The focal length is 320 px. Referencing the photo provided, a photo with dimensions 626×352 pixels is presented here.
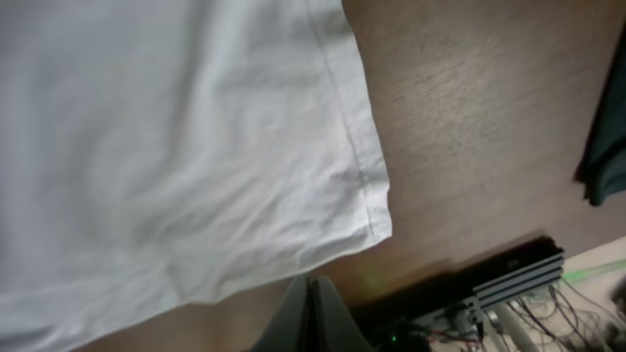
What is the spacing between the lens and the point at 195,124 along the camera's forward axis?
0.201 metres

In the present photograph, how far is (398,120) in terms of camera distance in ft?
0.746

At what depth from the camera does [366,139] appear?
22.9 cm

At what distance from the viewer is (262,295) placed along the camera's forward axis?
32.1 centimetres

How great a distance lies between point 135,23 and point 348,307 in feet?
1.087

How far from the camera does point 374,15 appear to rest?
183 mm

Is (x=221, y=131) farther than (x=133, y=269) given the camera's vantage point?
No

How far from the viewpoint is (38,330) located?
293 millimetres

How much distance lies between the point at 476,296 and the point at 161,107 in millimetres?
343

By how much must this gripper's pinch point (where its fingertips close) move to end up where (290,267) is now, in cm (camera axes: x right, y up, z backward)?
(-1.9, -5.2, -20.4)

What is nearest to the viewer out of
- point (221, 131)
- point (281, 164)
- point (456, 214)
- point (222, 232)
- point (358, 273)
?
point (221, 131)

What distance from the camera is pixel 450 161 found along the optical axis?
25.8 cm

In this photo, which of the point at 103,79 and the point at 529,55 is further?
the point at 529,55

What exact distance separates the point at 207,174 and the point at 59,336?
24.5 centimetres

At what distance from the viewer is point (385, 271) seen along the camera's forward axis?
0.332m

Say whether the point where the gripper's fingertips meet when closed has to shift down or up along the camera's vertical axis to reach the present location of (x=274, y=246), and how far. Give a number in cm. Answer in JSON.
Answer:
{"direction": "down", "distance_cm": 2.8}

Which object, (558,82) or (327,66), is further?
(558,82)

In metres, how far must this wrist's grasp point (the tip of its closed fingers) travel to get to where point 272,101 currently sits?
0.136

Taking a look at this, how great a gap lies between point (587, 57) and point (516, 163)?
91mm

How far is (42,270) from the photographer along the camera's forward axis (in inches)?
9.95

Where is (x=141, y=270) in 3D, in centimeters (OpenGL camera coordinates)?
(-14.5, -8.2, -27.1)

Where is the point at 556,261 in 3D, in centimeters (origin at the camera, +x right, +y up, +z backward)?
(26.5, -9.4, -33.9)

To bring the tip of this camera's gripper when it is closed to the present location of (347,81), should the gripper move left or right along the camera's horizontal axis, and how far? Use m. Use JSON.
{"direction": "right", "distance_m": 0.024}

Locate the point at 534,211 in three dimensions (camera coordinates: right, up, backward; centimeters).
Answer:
(22.4, -3.7, -31.4)

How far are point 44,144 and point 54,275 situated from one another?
0.423ft

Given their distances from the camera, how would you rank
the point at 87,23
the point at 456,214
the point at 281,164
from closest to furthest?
the point at 87,23 → the point at 281,164 → the point at 456,214

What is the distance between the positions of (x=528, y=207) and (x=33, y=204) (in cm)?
41.6
